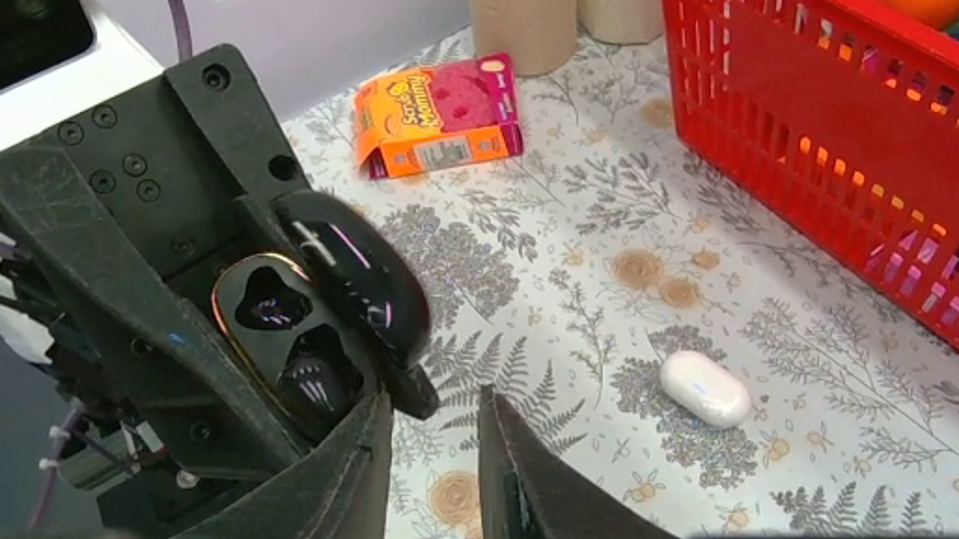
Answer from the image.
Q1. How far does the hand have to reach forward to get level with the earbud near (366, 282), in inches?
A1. approx. 0.8 inches

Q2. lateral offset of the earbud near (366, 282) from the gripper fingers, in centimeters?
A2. left 1.4 centimeters

